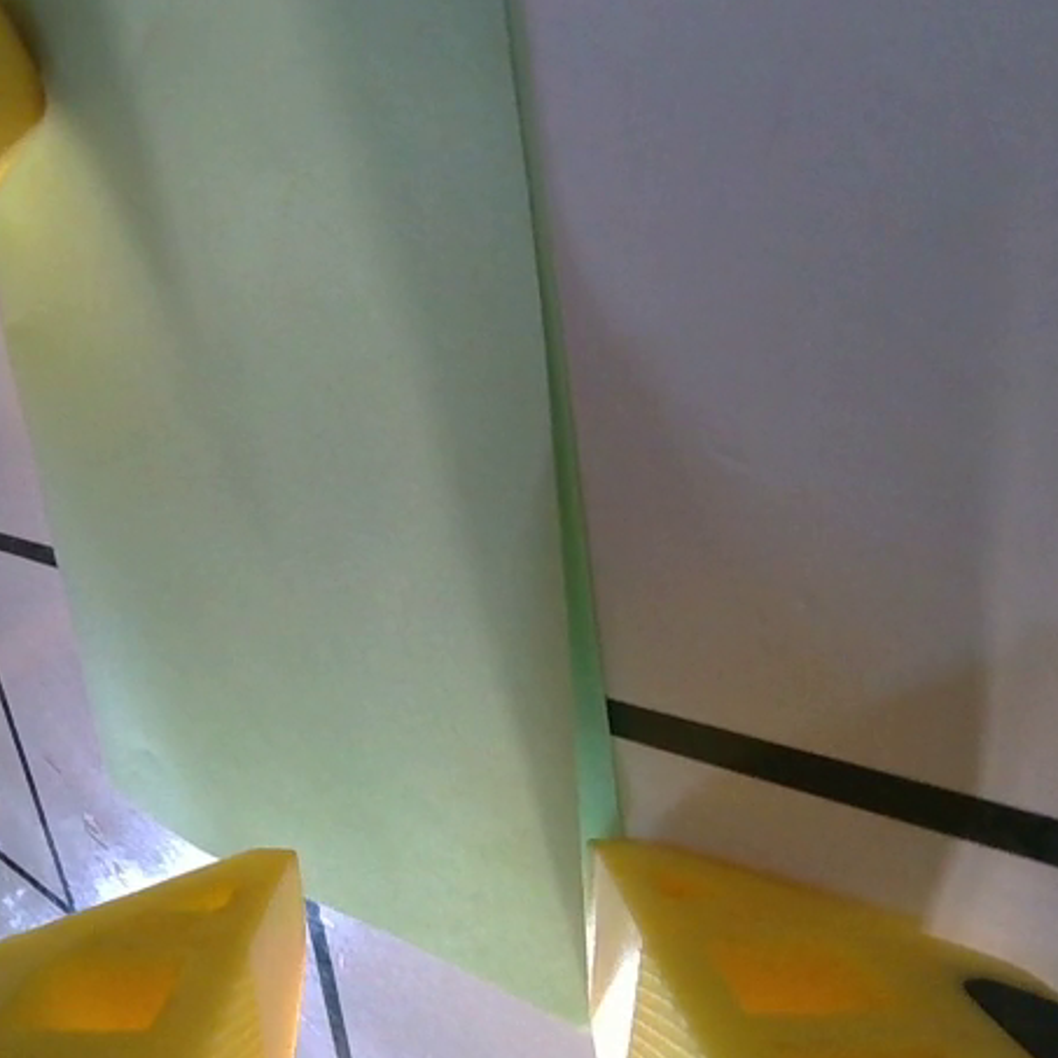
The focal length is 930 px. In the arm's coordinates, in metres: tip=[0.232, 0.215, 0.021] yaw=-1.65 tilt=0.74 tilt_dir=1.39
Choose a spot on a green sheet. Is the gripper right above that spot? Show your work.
Green sheet: at (260, 232)
Going straight down, the gripper lands at: (508, 834)
Gap right in the picture ≈ -0.031 m
Gap up in the picture ≈ 0.063 m
Picture right, in the arm's axes = (cos(yaw), sin(yaw)) = (cos(-1.65), sin(-1.65)) = (-0.079, -0.997)
Picture up, in the arm's axes = (-sin(yaw), cos(yaw)) = (0.997, -0.079)
Move = gap right * picture right + gap up * picture up = -0.031 * (-0.079, -0.997) + 0.063 * (0.997, -0.079) = (0.065, 0.026) m
Goal = tip + move = (0.232, 0.215) + (0.065, 0.026) = (0.297, 0.241) m
Length of the move = sqrt(0.065^2 + 0.026^2) = 0.070 m
Lined up (within 0.02 m)? 0.070 >= 0.02, so no
